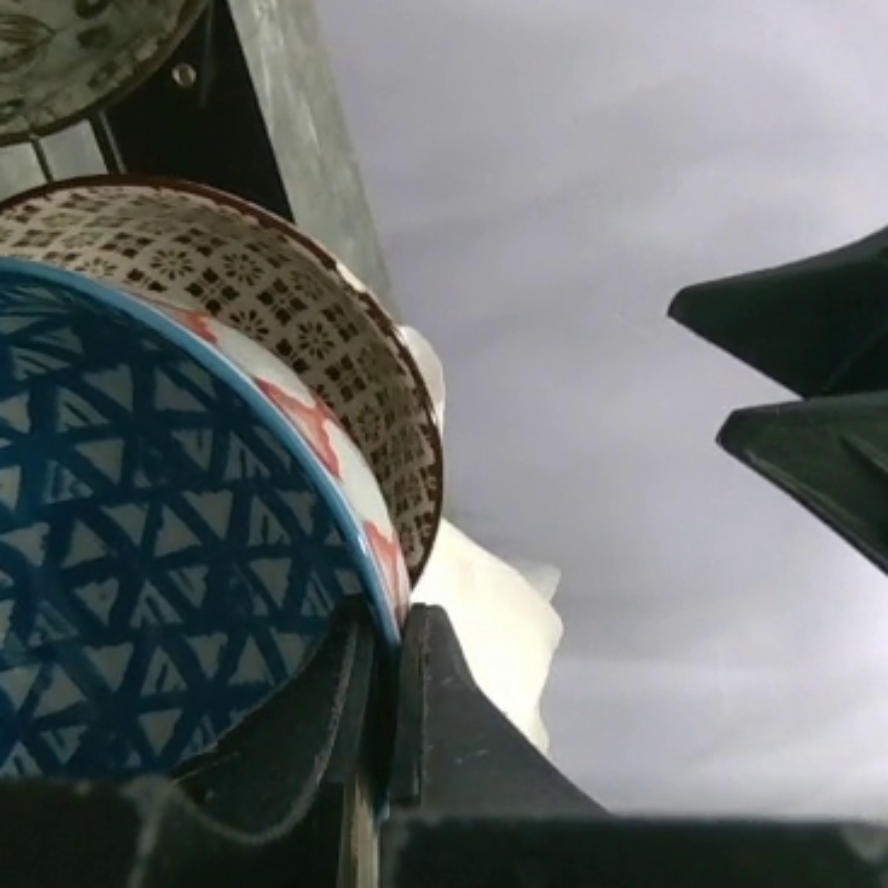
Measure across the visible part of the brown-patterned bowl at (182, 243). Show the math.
True size ~ 9.0 cm
Opposite edges: (46, 187), (442, 466)
Apparent size = sqrt((442 - 46)**2 + (466 - 187)**2) = 484 px
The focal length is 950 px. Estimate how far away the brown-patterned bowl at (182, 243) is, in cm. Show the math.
Depth = focal length * true size / apparent size = 950 * 9.0 / 484 = 17.7 cm
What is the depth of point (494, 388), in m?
0.641
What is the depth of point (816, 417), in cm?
27.9
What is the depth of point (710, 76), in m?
0.520
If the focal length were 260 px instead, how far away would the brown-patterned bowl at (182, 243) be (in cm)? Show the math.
Depth = focal length * true size / apparent size = 260 * 9.0 / 484 = 4.8 cm
